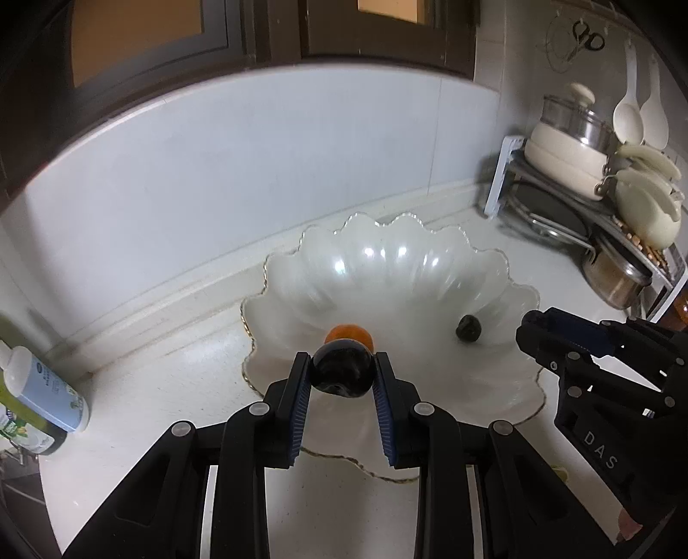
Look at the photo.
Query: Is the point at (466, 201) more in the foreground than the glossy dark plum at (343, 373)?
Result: No
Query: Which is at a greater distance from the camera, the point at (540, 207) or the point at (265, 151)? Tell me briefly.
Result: The farther one is the point at (540, 207).
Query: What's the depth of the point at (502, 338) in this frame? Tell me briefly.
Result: Roughly 234mm.
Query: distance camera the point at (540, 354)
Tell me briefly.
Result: Roughly 113mm from the viewpoint.
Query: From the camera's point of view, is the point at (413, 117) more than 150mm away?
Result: Yes
